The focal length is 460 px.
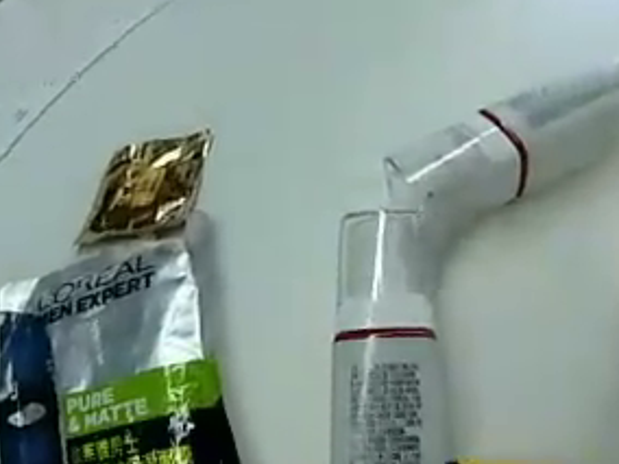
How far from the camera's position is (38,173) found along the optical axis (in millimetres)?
253

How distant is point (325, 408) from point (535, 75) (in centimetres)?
18.0

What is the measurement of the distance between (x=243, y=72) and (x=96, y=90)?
0.389 feet

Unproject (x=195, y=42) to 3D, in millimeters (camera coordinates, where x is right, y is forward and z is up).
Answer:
(-80, 287, 127)

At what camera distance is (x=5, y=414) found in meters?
0.158

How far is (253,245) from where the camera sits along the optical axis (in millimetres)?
178

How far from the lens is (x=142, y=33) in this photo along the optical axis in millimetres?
321

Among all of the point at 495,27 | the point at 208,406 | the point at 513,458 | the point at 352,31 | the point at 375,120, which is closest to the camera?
the point at 513,458

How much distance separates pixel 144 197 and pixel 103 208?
25 mm

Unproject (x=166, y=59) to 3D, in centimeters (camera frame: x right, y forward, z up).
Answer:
(-9.7, 28.2, 11.4)

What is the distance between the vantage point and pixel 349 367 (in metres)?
0.113

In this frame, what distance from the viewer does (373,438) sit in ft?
0.331

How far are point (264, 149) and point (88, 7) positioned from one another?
0.364m

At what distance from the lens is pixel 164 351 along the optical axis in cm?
15.5

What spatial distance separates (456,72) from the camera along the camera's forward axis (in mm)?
209

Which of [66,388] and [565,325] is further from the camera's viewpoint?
[66,388]

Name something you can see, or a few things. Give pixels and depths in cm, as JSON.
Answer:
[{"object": "round white tabletop", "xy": [205, 38], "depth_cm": 28.6}, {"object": "dark sachet", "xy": [107, 441], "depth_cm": 14.0}]

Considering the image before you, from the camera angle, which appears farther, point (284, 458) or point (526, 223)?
point (526, 223)
